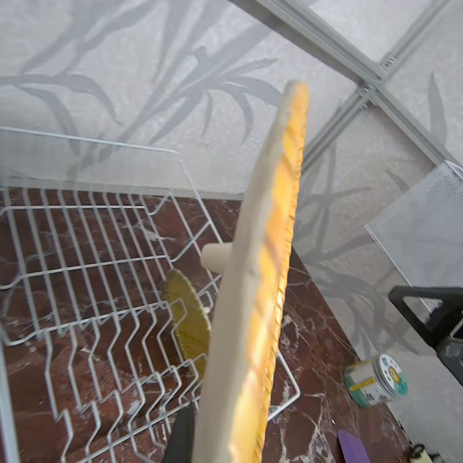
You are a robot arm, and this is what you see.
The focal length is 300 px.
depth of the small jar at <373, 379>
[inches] about 23.3 in
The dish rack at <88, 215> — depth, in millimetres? about 531 mm
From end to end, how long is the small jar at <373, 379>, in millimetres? about 111 mm
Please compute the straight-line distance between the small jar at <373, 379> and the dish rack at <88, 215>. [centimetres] about 63.0 cm
